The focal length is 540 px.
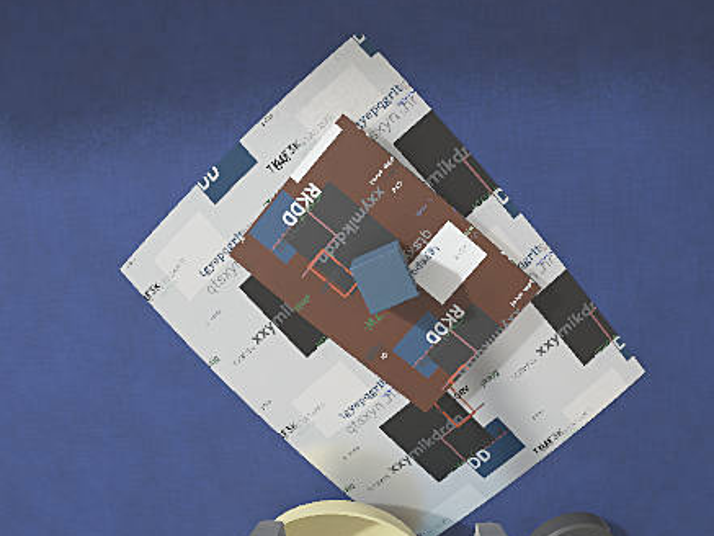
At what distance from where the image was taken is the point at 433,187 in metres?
0.381

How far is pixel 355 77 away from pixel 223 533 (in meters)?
0.417

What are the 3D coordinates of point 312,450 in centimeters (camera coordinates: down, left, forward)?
(15.2, 3.8, 43.0)

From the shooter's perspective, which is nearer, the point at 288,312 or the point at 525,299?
the point at 525,299

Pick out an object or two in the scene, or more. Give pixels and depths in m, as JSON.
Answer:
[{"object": "book", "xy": [361, 218], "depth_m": 0.371}, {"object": "cube", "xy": [384, 278], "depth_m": 0.344}]

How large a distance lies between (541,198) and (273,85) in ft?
0.705

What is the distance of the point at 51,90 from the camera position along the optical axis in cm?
38.3

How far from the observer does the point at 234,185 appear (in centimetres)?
38.9

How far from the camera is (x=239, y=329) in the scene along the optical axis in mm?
412

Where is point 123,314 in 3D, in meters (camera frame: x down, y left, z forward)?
(0.039, 0.194, 0.417)

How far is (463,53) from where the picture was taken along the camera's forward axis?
1.186ft

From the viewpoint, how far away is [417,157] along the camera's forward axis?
1.240 ft

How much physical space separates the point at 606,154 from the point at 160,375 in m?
0.399

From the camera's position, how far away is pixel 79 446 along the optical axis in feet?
1.470

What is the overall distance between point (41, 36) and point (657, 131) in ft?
1.679

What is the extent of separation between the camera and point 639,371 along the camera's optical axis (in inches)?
15.81
